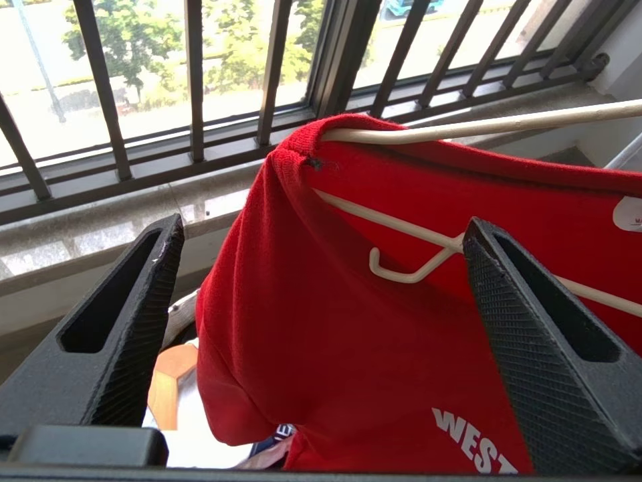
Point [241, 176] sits 83.3 centimeters from the camera.
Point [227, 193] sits 80.7 centimeters from the camera.
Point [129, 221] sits 72.4 centimeters from the camera.
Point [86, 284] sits 74.2 centimeters from the camera.
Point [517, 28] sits 99.0 centimeters from the camera.
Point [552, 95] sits 119.6 centimeters from the camera.
